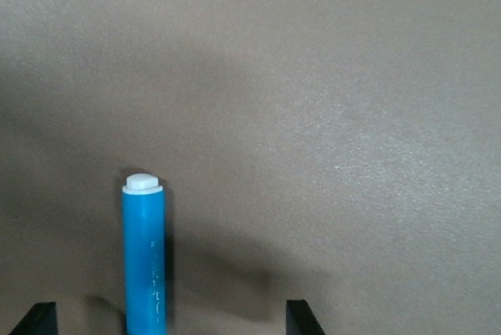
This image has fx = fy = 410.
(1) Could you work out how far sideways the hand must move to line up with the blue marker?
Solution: left by 8 mm
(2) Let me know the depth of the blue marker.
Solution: 141 mm
